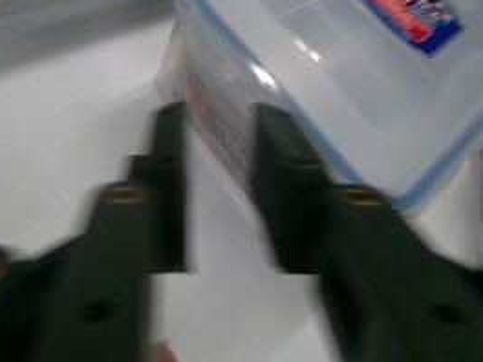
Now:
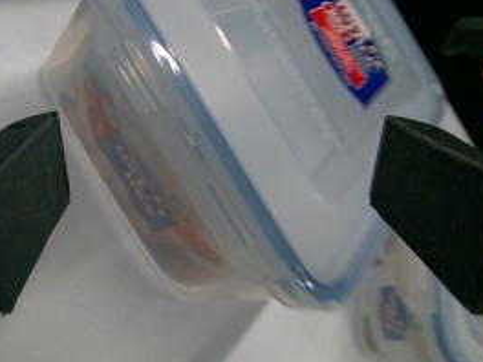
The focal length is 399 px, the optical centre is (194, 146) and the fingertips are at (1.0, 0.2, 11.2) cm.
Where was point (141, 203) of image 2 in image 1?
[240, 162]
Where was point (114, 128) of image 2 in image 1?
[211, 107]
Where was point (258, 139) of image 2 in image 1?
[318, 93]
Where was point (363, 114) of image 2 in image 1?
[428, 62]
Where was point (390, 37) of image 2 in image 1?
out of view
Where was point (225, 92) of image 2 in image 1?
[285, 62]
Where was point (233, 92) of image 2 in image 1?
[290, 60]
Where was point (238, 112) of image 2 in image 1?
[298, 76]
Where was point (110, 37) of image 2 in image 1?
[195, 37]
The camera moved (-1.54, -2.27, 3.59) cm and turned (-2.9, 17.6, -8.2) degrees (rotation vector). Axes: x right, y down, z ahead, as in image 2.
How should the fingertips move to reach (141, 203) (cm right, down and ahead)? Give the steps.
Same point in image 1: (240, 162)
Lens distortion: small
Corrected for the turn = (240, 162) rotated by (2.9, -17.6, 8.2) degrees = (115, 139)
Shift in y = 139 − 203 = -64 px
Pixels from centre = 139 − 146 = -7 px
Depth = (focal length × move down − pixels from centre × move ahead) ÷ shift = (399 × (-2.27) − (-7) × 3.59) ÷ (-64) = (-905.73 − (-25.13)) ÷ (-64) = -880.6 ÷ (-64) = 13.8 cm
Right of the camera = (x − centre x) × depth ÷ focal length = (141 − 194) × 13.8 ÷ 399 = -1.8 cm
Down from the camera = (y − centre y) × depth ÷ focal length = (203 − 146) × 13.8 ÷ 399 = 2.0 cm
Offset = (right, down, depth) − fingertips = (-1.8, 2.0, 13.8) − (1.0, 0.2, 11.2) = (-2.8, 1.8, 2.6) cm
Would the fingertips close on that exact spot? no
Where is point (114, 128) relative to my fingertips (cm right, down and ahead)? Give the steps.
Same point in image 1: (211, 107)
Lens distortion: small
Corrected for the turn = (211, 107) rotated by (2.9, -17.6, 8.2) degrees = (93, 79)
Shift in y = 79 − 128 = -49 px
Pixels from centre = 79 − 146 = -67 px
Depth = (focal length × move down − pixels from centre × move ahead) ÷ shift = (399 × (-2.27) − (-67) × 3.59) ÷ (-49) = (-905.73 − (-240.53)) ÷ (-49) = -665.2 ÷ (-49) = 13.6 cm
Right of the camera = (x − centre x) × depth ÷ focal length = (114 − 194) × 13.6 ÷ 399 = -2.7 cm
Down from the camera = (y − centre y) × depth ÷ focal length = (128 − 146) × 13.6 ÷ 399 = -0.6 cm
Offset = (right, down, depth) − fingertips = (-2.7, -0.6, 13.6) − (1.0, 0.2, 11.2) = (-3.7, -0.8, 2.4) cm
Would the fingertips close on that exact spot? no
